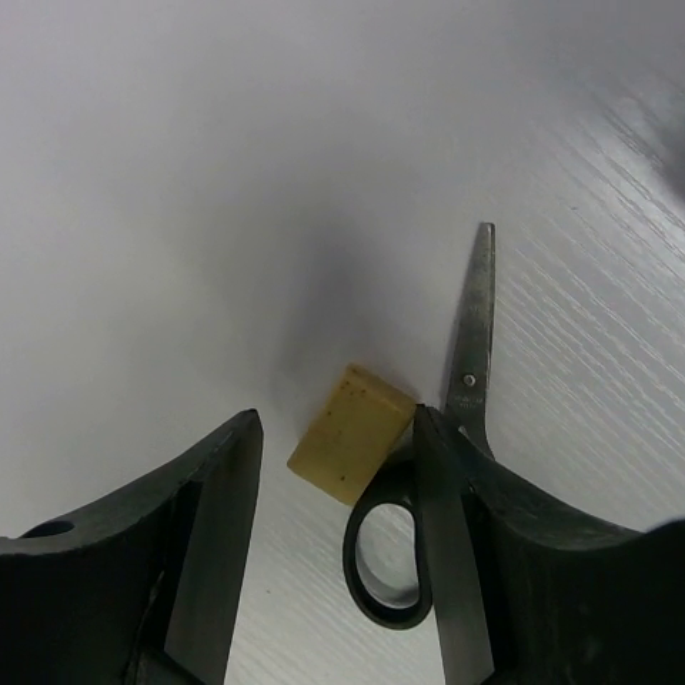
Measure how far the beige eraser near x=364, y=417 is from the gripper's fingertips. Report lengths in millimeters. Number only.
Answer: 7
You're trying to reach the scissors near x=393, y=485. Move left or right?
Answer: right
